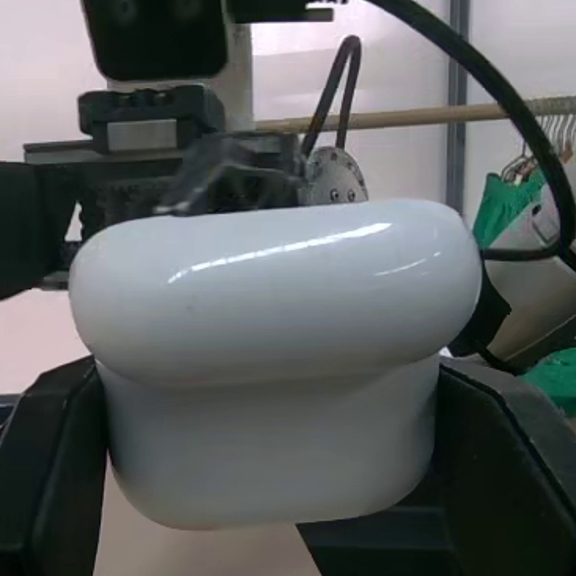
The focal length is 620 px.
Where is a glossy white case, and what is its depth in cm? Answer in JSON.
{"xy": [265, 343], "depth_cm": 7.6}
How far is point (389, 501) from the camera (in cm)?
9.2
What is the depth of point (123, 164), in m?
0.164
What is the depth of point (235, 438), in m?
0.090
